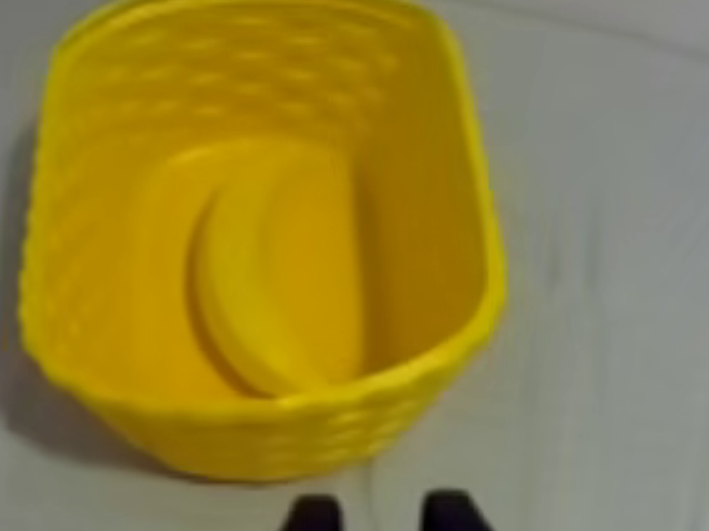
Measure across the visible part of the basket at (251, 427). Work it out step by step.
Physical size ~ 19.7 cm
Opposite edges: (26, 229), (497, 229)
Size in pixels = 497 - 26 = 471 px
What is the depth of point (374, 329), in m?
0.500
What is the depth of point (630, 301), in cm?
53.0
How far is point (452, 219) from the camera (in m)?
0.436
